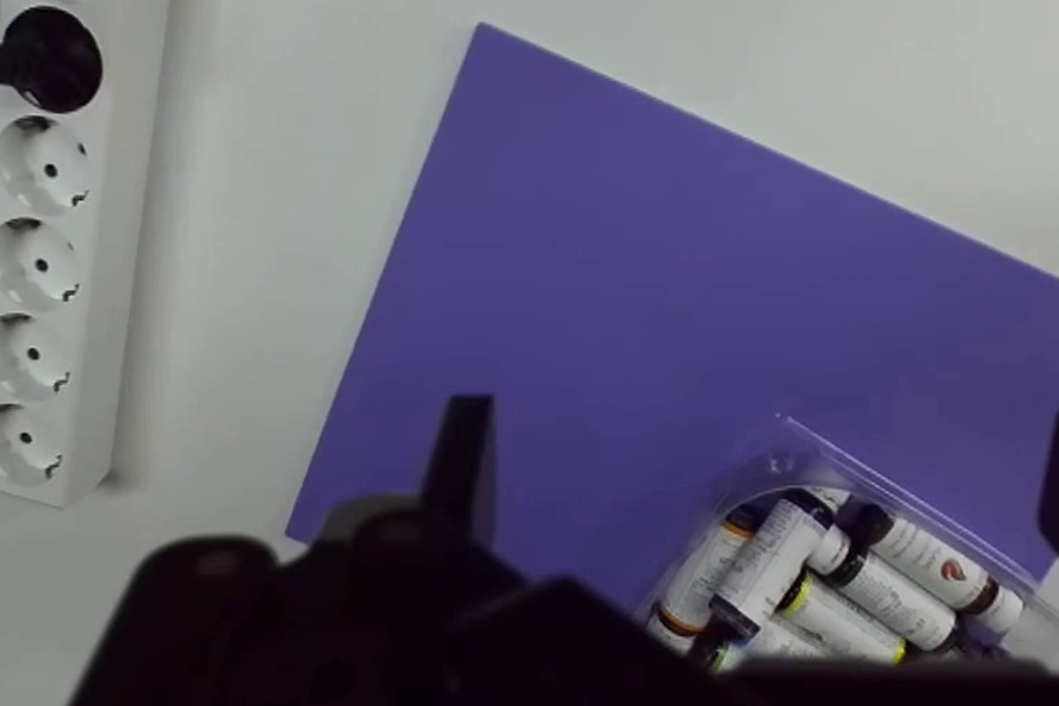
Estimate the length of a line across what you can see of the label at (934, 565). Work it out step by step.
Actual span: about 4.9 cm
Edge pixels: (888, 532), (977, 596)
Span in the image = sqrt((977 - 888)^2 + (596 - 532)^2) = 110 px
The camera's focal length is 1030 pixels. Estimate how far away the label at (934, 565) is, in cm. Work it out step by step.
Depth = focal length * actual span / span in the image = 1030 * 4.9 / 110 = 45.9 cm
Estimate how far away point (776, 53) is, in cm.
40.9
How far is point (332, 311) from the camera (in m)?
0.46
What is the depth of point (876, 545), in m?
0.44
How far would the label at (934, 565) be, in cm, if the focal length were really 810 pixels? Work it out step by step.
Depth = focal length * actual span / span in the image = 810 * 4.9 / 110 = 36.1 cm
